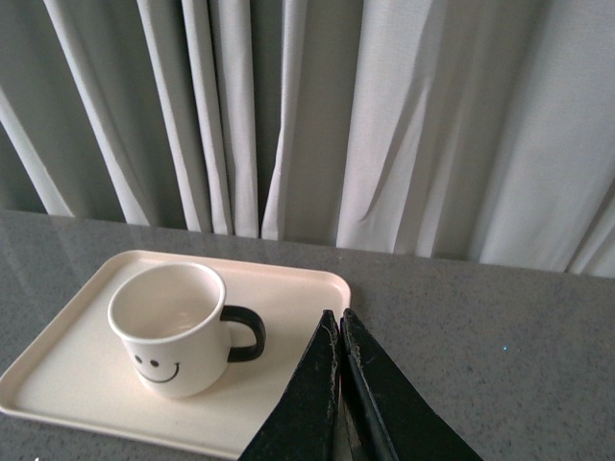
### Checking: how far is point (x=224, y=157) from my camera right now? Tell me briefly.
476 millimeters from the camera.

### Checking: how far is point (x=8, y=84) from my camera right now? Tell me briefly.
462 millimeters from the camera.

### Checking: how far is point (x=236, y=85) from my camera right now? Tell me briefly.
404 millimeters from the camera.

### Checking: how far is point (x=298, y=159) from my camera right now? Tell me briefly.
466 millimeters from the camera.

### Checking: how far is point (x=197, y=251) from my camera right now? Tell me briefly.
519 millimeters from the camera.

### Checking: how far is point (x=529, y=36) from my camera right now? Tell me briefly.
356 millimeters from the camera.

